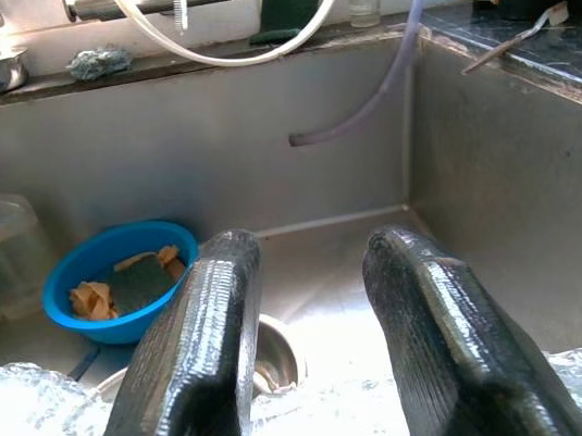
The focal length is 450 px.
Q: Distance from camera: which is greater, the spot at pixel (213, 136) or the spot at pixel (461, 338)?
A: the spot at pixel (213, 136)
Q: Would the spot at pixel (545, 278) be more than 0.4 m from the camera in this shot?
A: no
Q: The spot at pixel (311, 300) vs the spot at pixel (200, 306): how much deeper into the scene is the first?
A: about 0.385 m
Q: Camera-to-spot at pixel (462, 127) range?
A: about 0.391 m
